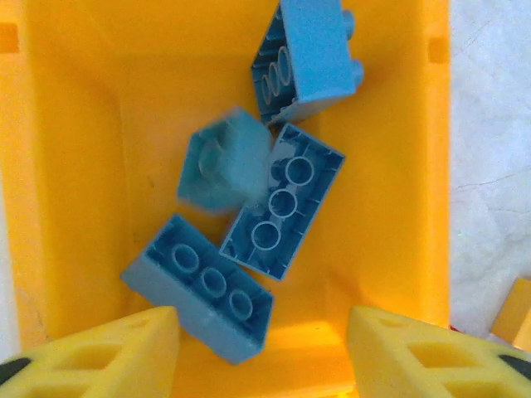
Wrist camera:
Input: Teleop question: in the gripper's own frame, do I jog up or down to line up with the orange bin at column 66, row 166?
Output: In the end effector's frame, pointing straight at the orange bin at column 66, row 166 requires the gripper to move up.
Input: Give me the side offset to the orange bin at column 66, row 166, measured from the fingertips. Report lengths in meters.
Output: Measured left/right from the fingertips, the orange bin at column 66, row 166 sits 0.056 meters to the left.
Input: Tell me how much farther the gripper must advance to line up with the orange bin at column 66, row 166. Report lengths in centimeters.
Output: The forward offset of the orange bin at column 66, row 166 from the gripper's fingertips along the approach axis is 2.0 centimeters.
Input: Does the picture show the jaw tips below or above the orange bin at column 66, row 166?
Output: The jaw tips appear below the orange bin at column 66, row 166 in the picture.
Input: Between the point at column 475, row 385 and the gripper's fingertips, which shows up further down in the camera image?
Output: The point at column 475, row 385 is further down in the camera image.
